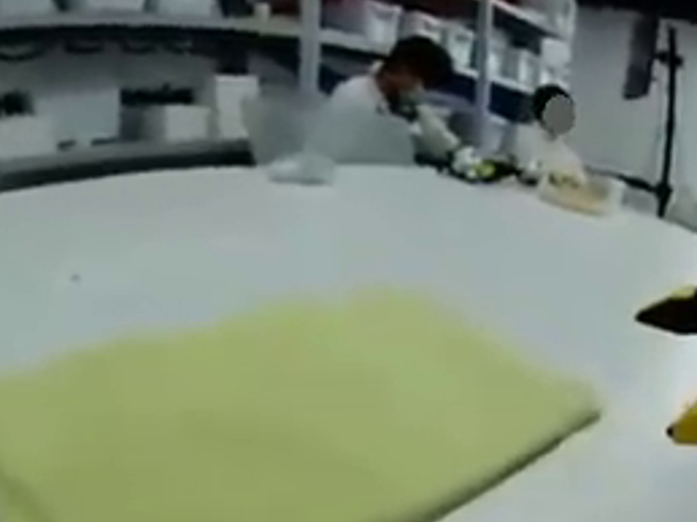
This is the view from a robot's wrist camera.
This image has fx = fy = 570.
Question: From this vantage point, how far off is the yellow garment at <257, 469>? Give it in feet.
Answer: 0.8 ft

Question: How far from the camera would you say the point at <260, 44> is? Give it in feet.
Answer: 10.3 ft

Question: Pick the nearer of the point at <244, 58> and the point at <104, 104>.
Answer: the point at <104, 104>

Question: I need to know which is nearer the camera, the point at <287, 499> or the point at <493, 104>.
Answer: the point at <287, 499>

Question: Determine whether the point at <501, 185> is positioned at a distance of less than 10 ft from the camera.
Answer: yep

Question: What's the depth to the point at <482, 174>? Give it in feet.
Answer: 4.9 ft

